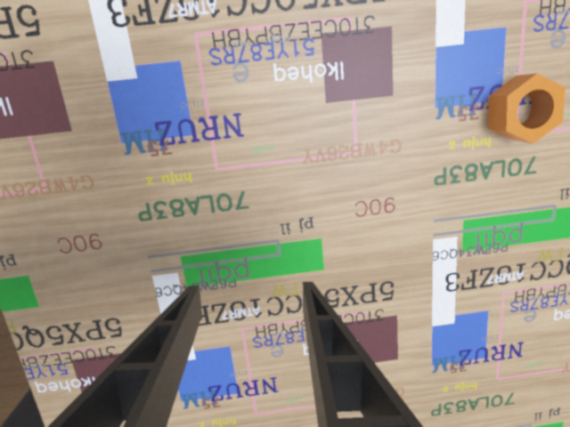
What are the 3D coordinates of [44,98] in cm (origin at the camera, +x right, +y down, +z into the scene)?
(-12.7, -6.1, 19.7)

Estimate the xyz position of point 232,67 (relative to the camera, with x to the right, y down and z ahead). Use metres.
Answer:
(-0.028, -0.078, 0.200)

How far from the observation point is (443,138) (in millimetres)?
220

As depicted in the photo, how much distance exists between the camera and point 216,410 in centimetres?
26.3

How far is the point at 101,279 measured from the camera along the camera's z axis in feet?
0.751

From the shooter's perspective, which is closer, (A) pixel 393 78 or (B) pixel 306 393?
(A) pixel 393 78

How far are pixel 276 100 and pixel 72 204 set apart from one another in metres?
0.130

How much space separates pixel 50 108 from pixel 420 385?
0.970 ft

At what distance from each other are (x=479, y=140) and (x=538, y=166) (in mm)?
43

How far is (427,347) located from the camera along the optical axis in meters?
0.262

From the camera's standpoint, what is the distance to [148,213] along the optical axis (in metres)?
0.219

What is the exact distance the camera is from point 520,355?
0.271 m

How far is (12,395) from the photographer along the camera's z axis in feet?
3.386

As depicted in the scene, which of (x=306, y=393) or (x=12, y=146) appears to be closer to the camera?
(x=12, y=146)

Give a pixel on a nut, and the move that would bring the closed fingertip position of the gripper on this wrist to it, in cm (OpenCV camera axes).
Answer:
(540,113), offset (15.7, -8.8, 7.5)

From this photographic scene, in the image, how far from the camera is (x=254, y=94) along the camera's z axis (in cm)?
20.5

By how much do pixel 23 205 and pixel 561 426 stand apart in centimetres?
41.1
